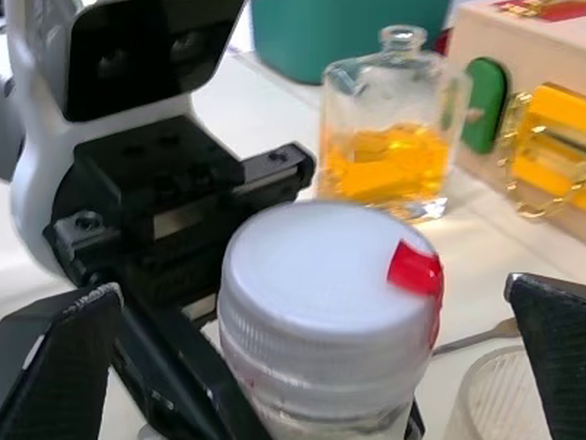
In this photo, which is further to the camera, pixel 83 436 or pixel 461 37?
pixel 461 37

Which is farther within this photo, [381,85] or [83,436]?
[381,85]

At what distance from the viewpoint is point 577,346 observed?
8.2cm

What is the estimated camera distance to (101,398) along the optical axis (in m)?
0.086

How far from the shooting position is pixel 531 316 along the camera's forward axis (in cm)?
9.5

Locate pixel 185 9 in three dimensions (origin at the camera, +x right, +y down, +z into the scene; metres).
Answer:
(-0.023, -0.044, 0.123)

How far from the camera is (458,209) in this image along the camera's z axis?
19.06 inches

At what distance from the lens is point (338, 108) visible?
40.7 centimetres

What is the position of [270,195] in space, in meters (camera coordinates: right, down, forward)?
(-0.007, -0.007, 0.169)

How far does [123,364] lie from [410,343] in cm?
7.2

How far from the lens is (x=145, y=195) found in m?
0.140

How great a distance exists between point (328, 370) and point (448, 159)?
381 millimetres

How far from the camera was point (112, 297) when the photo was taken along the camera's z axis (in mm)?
92

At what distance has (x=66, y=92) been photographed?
0.128 m

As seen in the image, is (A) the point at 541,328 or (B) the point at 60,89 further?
(B) the point at 60,89

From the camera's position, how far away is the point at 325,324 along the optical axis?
89mm

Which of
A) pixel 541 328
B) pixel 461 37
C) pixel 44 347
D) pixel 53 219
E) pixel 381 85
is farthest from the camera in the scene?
pixel 461 37

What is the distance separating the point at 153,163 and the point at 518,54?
1.257 feet

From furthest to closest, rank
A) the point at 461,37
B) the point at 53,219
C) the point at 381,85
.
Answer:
the point at 461,37 > the point at 381,85 > the point at 53,219

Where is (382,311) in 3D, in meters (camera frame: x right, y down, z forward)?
(0.014, 0.015, 0.093)

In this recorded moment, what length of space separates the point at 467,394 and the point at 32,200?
15.3 centimetres

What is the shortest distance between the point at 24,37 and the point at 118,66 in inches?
0.90
